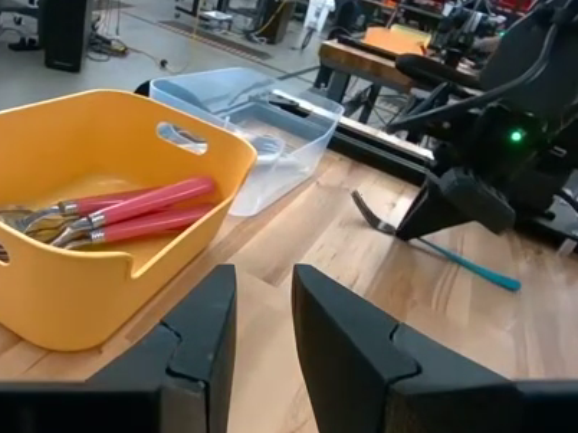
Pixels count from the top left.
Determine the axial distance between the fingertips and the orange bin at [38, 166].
Still 9 inches.

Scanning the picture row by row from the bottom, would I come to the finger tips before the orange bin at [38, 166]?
Yes.

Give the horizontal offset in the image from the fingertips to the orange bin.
6 inches to the left, more or less.

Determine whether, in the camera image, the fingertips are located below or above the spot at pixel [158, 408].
The fingertips appear above the spot at pixel [158, 408] in the camera image.

